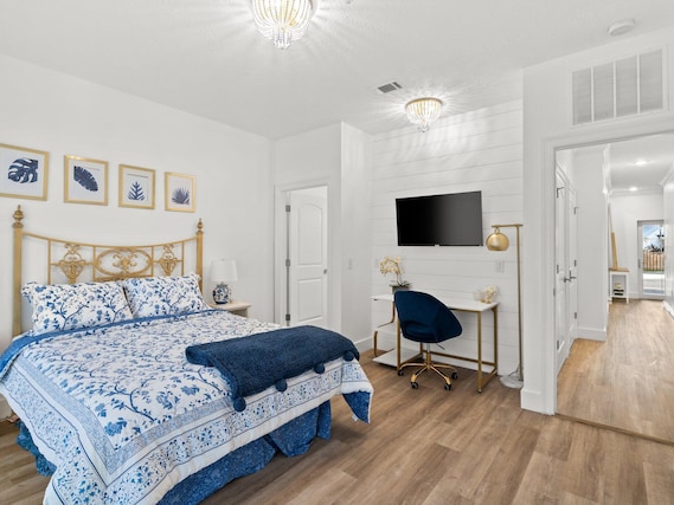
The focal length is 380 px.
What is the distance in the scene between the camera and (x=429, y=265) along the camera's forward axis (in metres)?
4.27

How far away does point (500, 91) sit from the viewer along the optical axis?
3.46 metres

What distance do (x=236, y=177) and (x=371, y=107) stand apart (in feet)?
5.91

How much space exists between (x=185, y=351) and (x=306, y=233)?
3.22m

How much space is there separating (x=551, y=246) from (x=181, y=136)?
3691 millimetres

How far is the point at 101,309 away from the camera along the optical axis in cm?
287

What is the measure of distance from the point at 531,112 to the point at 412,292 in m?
1.76

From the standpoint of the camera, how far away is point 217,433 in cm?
183

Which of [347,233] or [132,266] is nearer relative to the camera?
[132,266]

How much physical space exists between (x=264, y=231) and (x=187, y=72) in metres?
2.12

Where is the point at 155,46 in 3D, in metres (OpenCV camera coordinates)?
(-1.32, -1.50, 2.75)

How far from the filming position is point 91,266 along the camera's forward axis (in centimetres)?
334

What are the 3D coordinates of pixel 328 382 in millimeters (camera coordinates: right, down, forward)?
(-54, 864, 2497)

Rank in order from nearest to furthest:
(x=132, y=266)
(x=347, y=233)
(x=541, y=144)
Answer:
(x=541, y=144), (x=132, y=266), (x=347, y=233)

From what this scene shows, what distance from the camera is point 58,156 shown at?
10.4 feet

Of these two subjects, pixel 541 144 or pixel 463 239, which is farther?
pixel 463 239

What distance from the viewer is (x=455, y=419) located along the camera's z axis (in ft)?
9.35

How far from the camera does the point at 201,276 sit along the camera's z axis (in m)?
4.13

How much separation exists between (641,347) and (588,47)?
3.95m

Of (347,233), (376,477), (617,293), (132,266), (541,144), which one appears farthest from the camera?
(617,293)

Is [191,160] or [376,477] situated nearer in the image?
[376,477]

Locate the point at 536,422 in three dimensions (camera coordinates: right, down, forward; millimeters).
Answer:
(1470, 1260, 2767)

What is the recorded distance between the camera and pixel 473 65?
3.00 m
